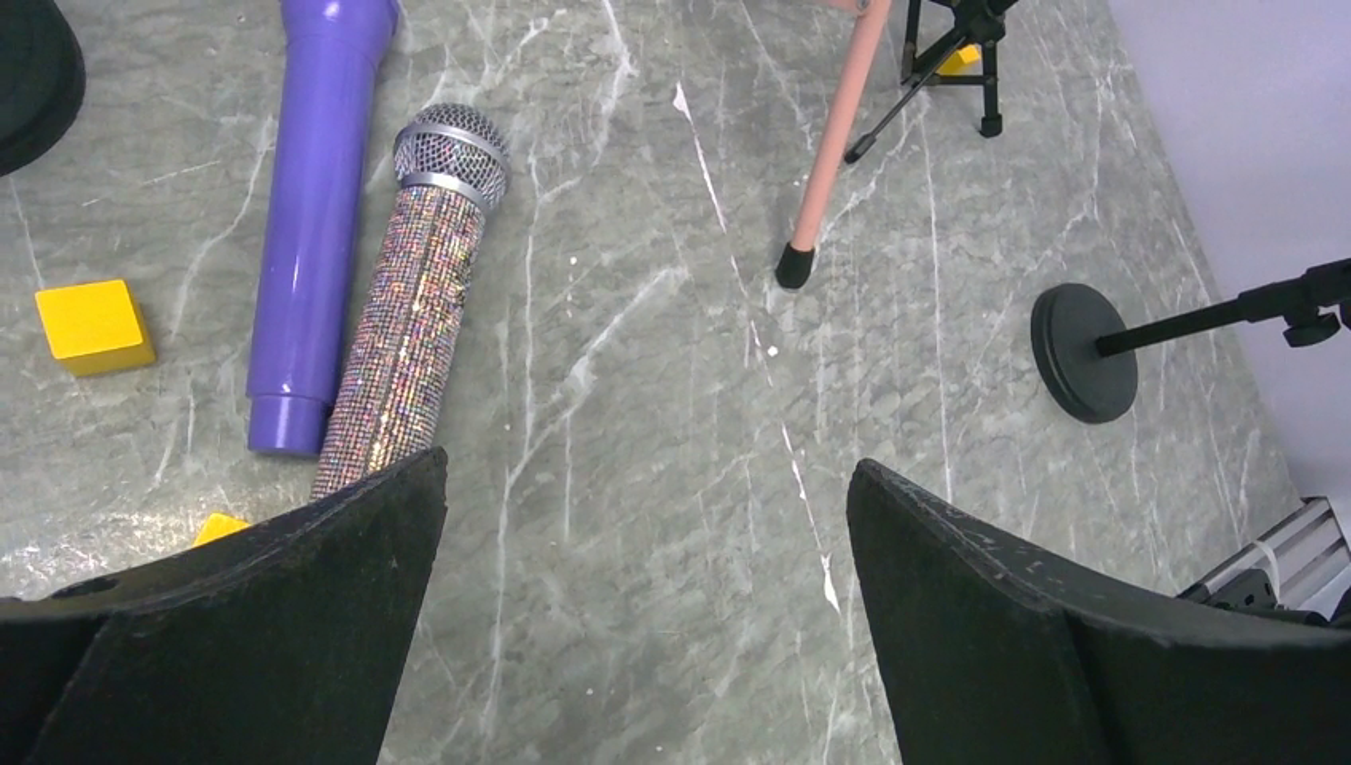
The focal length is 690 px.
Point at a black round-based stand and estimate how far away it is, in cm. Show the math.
Location: (1090, 378)
Opposite edges: (1062, 284), (1104, 423)
Span in pixels = sqrt((1104 - 1062)^2 + (423 - 284)^2) = 145 px
Physical span: about 11.3 cm
Depth = focal length * physical span / span in pixels = 690 * 11.3 / 145 = 53.8 cm
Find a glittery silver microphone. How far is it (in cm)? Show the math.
Location: (448, 147)
Opposite edges: (368, 296), (459, 318)
Span in pixels = sqrt((459 - 368)^2 + (318 - 296)^2) = 94 px
Physical span: about 3.6 cm
Depth = focal length * physical span / span in pixels = 690 * 3.6 / 94 = 26.4 cm
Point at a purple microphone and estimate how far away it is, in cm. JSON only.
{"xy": [297, 341], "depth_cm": 26.0}
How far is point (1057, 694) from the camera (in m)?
0.068
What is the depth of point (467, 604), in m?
0.295
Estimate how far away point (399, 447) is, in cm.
26.3
